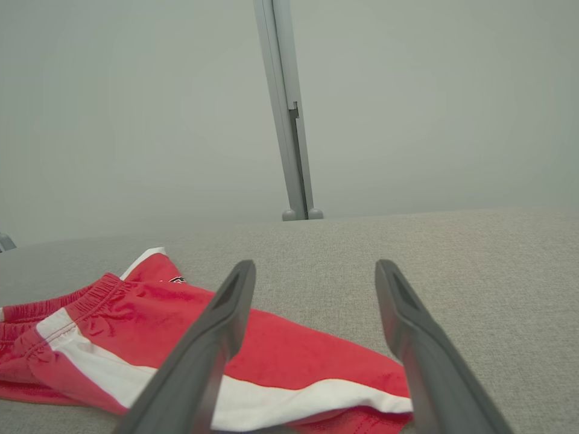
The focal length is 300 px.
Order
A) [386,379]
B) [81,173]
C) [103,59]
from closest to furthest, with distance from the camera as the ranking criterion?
1. [386,379]
2. [103,59]
3. [81,173]

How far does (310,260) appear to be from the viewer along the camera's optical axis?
1.149 feet

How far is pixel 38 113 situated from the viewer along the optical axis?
31.55 inches

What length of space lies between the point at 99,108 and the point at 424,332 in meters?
0.909

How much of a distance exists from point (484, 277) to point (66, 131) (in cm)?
97.7

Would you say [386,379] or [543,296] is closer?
[386,379]

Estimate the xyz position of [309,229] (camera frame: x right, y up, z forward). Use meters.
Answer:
(0.029, -0.020, 0.435)

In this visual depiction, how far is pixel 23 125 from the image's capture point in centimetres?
82.4

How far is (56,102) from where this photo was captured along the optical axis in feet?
2.561

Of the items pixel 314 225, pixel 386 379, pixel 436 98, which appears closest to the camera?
pixel 386 379

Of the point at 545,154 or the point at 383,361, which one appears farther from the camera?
the point at 545,154

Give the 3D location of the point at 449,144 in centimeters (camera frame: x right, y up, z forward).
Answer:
(36.3, 16.4, 67.0)

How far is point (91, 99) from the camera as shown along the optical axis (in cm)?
76.5

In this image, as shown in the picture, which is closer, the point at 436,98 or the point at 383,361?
the point at 383,361

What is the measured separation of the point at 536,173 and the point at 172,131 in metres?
0.877

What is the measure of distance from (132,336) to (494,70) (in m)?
0.753

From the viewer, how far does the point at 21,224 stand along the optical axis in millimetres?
990

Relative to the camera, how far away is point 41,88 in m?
0.770

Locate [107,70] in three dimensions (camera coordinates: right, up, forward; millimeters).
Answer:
(-416, 334, 728)

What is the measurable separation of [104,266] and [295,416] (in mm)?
367

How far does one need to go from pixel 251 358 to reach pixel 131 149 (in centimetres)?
76.4

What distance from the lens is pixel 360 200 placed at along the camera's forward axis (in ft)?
2.536

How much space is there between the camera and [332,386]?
0.167m
